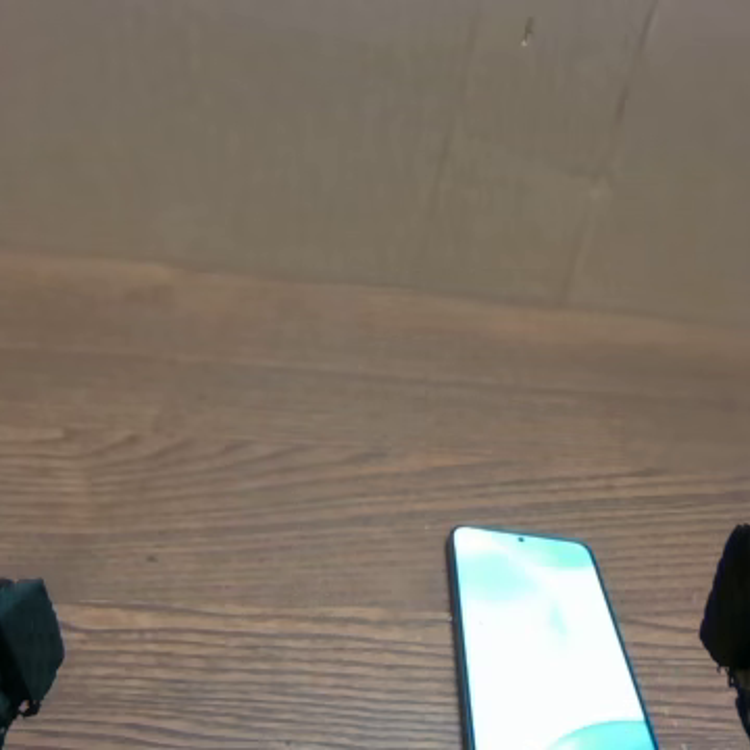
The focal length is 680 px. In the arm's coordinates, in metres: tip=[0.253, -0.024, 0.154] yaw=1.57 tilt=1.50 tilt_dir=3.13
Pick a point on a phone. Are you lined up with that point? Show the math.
Phone: pixel (551, 696)
Spot straight below the gripper: below the picture
Error right in the picture ≈ 0.108 m
Error up in the picture ≈ 0.106 m
Picture right, in the arm's axes = (cos(yaw), sin(yaw)) = (cos(1.57), sin(1.57)) = (0.001, 1.000)
Picture up, in the arm's axes = (-sin(yaw), cos(yaw)) = (-1.000, 0.001)
Move = error right × picture right + error up × picture up = 0.108 × (0.001, 1.000) + 0.106 × (-1.000, 0.001) = (-0.106, 0.108) m
Target = tip + move = (0.253, -0.024) + (-0.106, 0.108) = (0.147, 0.084) m
Distance to move = √((-0.106)² + 0.108²) = 0.151 m
Lined up (within 0.02 m)? 0.151 ≥ 0.02, so no
